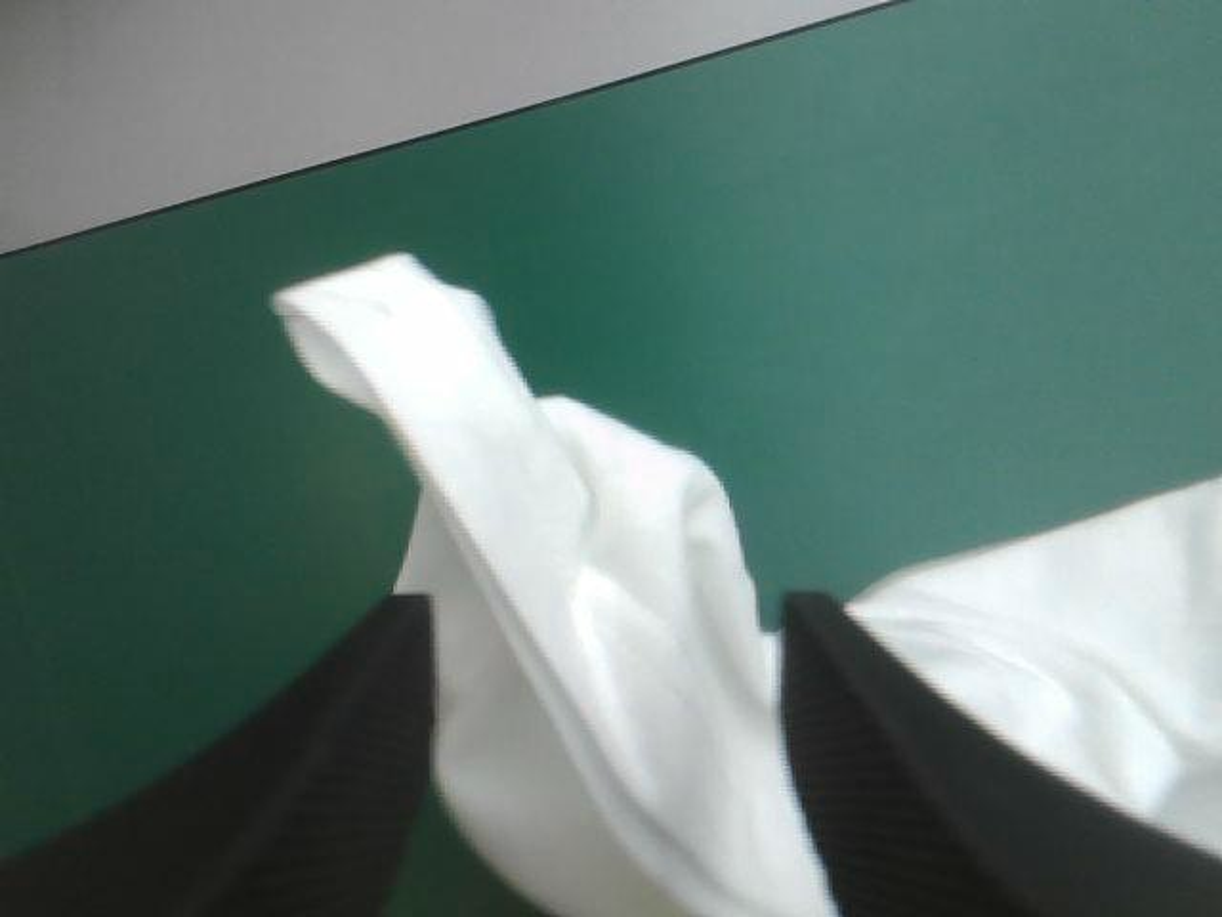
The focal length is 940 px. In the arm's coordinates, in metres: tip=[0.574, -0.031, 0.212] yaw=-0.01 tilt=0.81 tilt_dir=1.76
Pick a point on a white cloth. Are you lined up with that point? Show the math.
White cloth: pixel (617, 549)
Spot straight below the gripper: (706, 735)
Error right in the picture ~ -0.017 m
Error up in the picture ~ 0.042 m
Picture right, in the arm's axes = (cos(yaw), sin(yaw)) = (cos(-0.01), sin(-0.01)) = (1.000, -0.010)
Picture up, in the arm's axes = (-sin(yaw), cos(yaw)) = (0.010, 1.000)
Move = error right * picture right + error up * picture up = -0.017 * (1.000, -0.010) + 0.042 * (0.010, 1.000) = (-0.017, 0.042) m
Target = tip + move = (0.574, -0.031) + (-0.017, 0.042) = (0.557, 0.011) m
Distance to move = sqrt((-0.017)**2 + 0.042**2) = 0.045 m
Lined up (within 0.02 m)? 0.045 >= 0.02, so no
